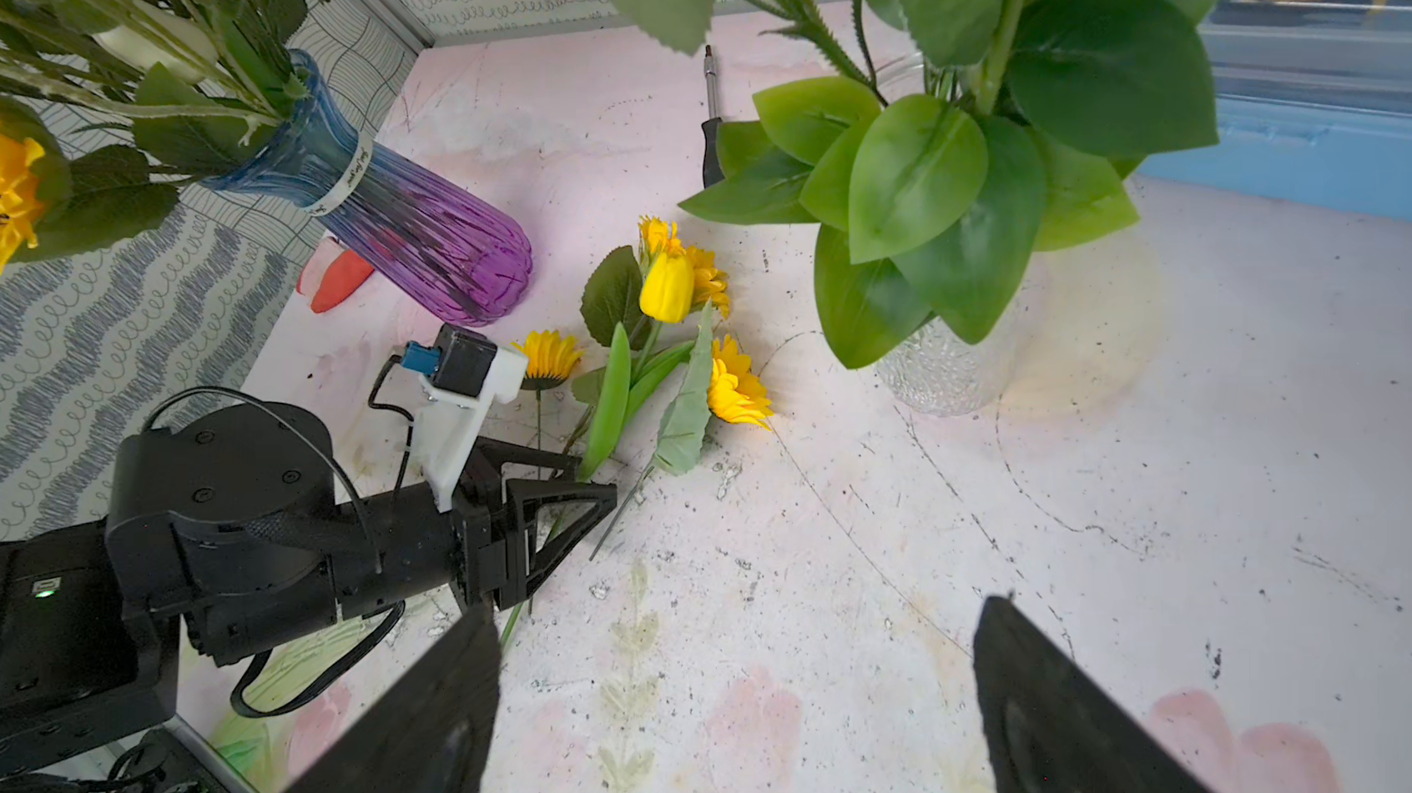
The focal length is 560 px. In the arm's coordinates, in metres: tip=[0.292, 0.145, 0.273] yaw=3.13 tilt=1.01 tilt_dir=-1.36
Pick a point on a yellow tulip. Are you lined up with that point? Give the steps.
Yellow tulip: pixel (667, 286)
Going straight down, the gripper lands at: (891, 645)
Error right in the picture ~ -0.113 m
Error up in the picture ~ 0.197 m
Picture right, in the arm's axes = (cos(yaw), sin(yaw)) = (cos(3.13), sin(3.13)) = (-1.000, 0.012)
Picture up, in the arm's axes = (-sin(yaw), cos(yaw)) = (-0.012, -1.000)
Move = error right * picture right + error up * picture up = -0.113 * (-1.000, 0.012) + 0.197 * (-0.012, -1.000) = (0.111, -0.198) m
New position = tip + move = (0.292, 0.145) + (0.111, -0.198) = (0.403, -0.053) m
Distance to move = sqrt(0.111**2 + (-0.198)**2) = 0.227 m
Lined up (within 0.02 m)? 0.227 >= 0.02, so no
